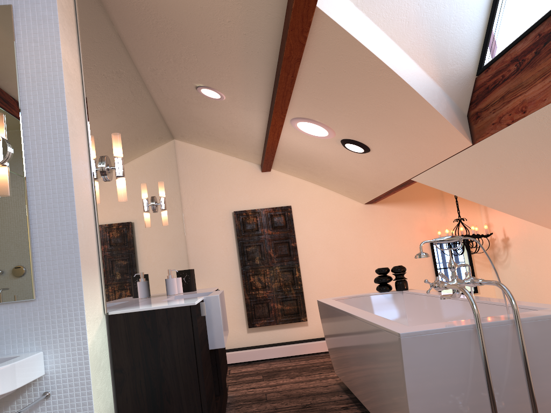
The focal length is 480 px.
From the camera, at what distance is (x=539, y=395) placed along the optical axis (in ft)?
6.37

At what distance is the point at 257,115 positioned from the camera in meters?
3.77

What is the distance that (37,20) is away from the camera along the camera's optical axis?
6.23 feet

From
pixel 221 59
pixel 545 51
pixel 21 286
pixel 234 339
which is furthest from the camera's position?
pixel 234 339

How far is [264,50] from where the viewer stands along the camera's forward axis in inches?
105

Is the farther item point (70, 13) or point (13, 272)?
point (70, 13)

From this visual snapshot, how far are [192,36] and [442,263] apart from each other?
12.7ft

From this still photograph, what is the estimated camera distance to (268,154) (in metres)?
4.58

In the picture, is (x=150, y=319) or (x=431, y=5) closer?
(x=150, y=319)

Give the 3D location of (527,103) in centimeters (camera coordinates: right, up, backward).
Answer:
(122, 59, -231)

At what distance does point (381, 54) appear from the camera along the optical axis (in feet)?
7.79

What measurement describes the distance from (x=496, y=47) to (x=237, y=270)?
3.45 meters

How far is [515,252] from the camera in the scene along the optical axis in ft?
16.2

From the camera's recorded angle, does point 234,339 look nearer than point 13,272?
No

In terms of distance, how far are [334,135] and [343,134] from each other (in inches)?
3.8

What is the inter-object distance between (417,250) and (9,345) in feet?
14.7

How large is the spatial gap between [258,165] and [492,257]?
9.34 ft

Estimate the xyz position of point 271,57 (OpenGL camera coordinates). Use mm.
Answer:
(-23, 959, -2723)

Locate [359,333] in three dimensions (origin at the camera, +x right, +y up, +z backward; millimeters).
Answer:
(448, -576, -2538)

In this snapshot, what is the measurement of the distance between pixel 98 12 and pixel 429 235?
13.6 ft

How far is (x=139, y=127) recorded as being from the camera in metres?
3.30

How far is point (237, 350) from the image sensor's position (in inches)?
199

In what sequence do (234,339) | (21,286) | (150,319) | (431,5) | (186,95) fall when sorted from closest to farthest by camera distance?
1. (21,286)
2. (150,319)
3. (431,5)
4. (186,95)
5. (234,339)
